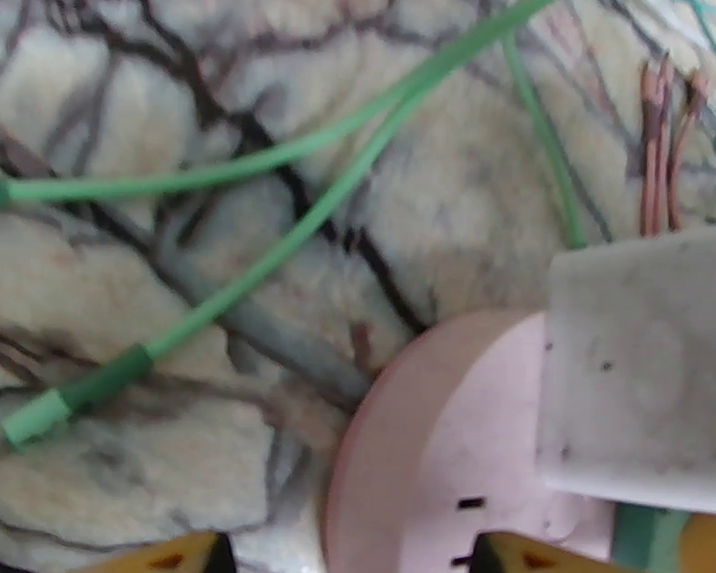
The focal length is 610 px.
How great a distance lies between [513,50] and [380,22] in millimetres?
49

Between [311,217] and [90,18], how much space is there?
0.066 m

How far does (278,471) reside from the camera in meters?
0.126

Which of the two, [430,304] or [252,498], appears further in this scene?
[430,304]

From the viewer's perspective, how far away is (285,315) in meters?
0.129

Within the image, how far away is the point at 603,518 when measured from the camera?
0.124 meters

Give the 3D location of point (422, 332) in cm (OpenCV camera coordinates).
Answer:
(1.5, 1.1, 14.7)

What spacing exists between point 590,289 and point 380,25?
3.41 inches

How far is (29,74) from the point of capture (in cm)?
10.3

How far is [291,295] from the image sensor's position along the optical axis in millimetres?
131

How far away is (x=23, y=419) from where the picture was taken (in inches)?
3.91

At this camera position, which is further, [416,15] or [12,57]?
[416,15]

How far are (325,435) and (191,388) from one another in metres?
0.032

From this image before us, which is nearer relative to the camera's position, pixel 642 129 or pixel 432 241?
pixel 432 241

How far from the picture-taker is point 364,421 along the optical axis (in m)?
0.131

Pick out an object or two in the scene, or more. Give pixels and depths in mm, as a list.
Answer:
- round pink socket (409,503): 107 mm

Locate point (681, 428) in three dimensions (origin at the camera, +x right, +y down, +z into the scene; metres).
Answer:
(0.054, 0.024, 0.089)

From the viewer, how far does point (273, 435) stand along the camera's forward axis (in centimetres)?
12.6
